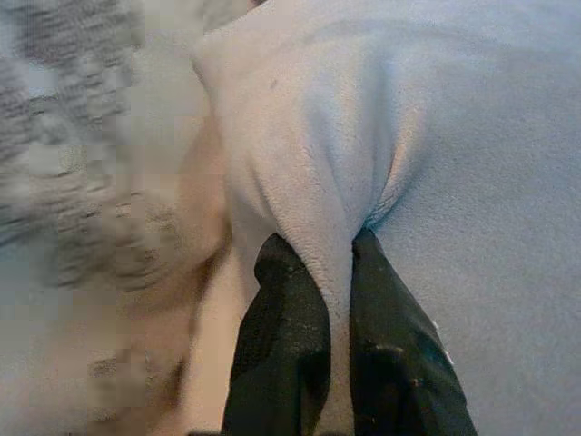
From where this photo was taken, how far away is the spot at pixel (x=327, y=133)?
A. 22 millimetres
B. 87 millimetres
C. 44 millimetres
B
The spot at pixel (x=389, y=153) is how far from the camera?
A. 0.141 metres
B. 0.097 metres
B
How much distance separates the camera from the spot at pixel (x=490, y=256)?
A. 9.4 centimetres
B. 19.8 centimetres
A
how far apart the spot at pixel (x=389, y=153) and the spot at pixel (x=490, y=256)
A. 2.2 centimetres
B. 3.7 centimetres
B
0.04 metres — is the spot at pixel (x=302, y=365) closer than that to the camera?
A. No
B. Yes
A
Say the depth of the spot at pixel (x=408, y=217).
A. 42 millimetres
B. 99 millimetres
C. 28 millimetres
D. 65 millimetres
B
